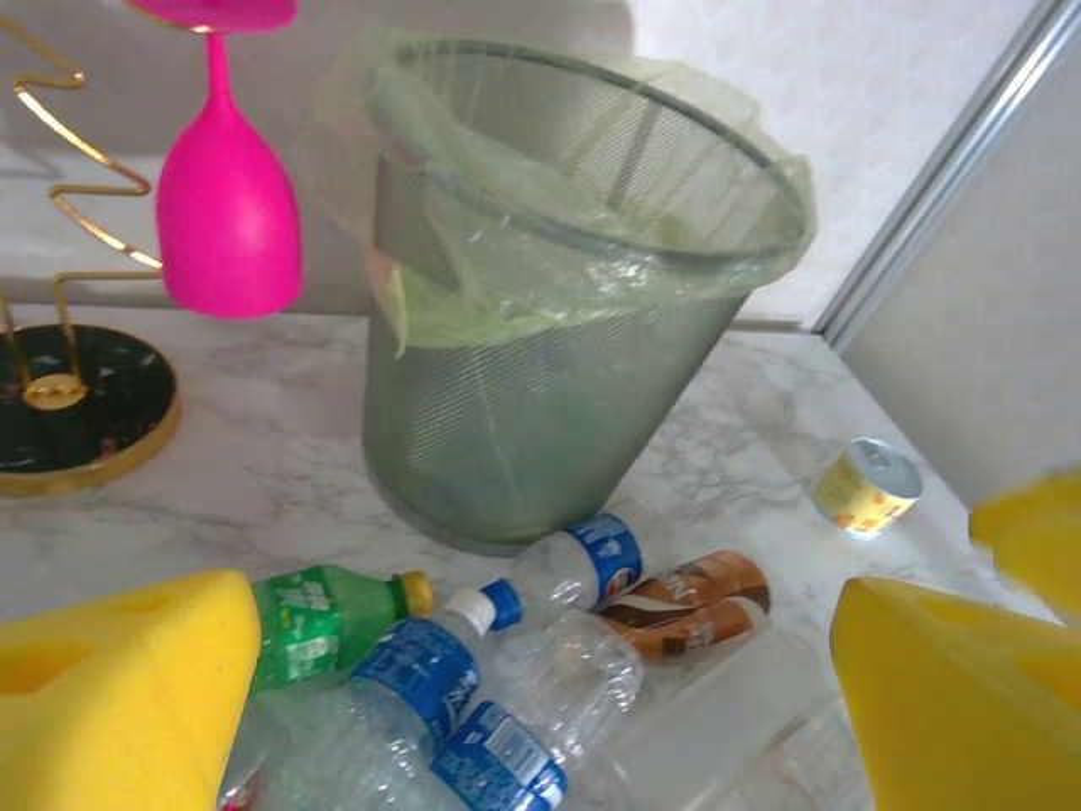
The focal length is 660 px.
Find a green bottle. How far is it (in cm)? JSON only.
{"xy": [323, 624], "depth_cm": 36.3}
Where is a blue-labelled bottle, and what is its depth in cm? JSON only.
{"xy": [424, 678], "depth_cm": 35.3}
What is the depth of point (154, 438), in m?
0.466
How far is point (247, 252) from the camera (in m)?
0.370
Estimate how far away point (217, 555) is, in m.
0.434
